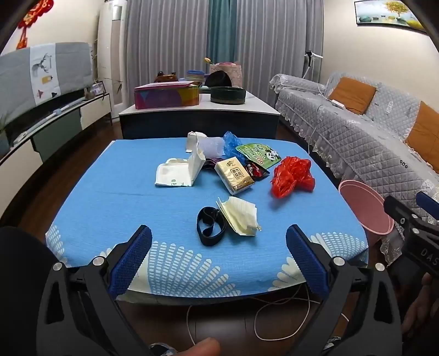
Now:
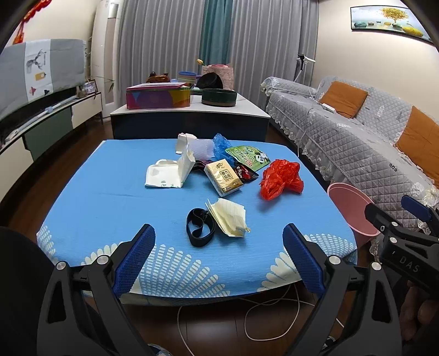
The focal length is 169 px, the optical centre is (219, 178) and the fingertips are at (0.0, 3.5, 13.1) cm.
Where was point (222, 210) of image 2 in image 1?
[233, 209]
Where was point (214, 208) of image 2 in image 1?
[225, 207]
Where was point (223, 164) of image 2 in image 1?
[233, 162]
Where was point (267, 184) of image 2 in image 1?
[278, 181]
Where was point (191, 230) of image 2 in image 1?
[201, 228]
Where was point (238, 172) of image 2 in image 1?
[249, 169]
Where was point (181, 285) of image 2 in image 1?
[190, 285]
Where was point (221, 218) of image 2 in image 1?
[232, 217]
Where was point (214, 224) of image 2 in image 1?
[225, 222]
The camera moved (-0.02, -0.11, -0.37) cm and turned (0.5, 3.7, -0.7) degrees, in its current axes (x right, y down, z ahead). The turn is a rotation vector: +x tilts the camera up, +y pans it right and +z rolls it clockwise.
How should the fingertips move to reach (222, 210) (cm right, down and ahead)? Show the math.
Match in image 1: (233, 209)
Lens distortion: small
Corrected for the turn = (233, 209) rotated by (-0.5, -3.7, 0.7) degrees = (222, 211)
Shift in y = 211 - 210 = 1 px, too small to triangulate
Depth ≈ 28.0 cm
Right of the camera = (x - centre x) · depth / focal length = (222 - 219) · 28.0 / 169 = 0.5 cm
Down from the camera = (y - centre y) · depth / focal length = (210 - 178) · 28.0 / 169 = 5.3 cm
From the fingertips = (right, down, depth) - fingertips = (0.5, 5.3, 28.0) - (0.0, 3.5, 13.1) = (0.5, 1.8, 14.9) cm
Is that point where the fingertips would close? no
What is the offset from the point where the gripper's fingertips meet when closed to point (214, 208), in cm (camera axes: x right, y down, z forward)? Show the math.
Match in image 1: (225, 207)
Lens distortion: small
Corrected for the turn = (225, 207) rotated by (-0.5, -3.7, 0.7) degrees = (214, 209)
Shift in y = 209 - 208 = 1 px, too small to triangulate
Depth ≈ 28.8 cm
Right of the camera = (x - centre x) · depth / focal length = (214 - 219) · 28.8 / 169 = -0.9 cm
Down from the camera = (y - centre y) · depth / focal length = (208 - 178) · 28.8 / 169 = 5.1 cm
From the fingertips = (right, down, depth) - fingertips = (-0.9, 5.1, 28.8) - (0.0, 3.5, 13.1) = (-0.9, 1.6, 15.7) cm
Is that point where the fingertips would close? no
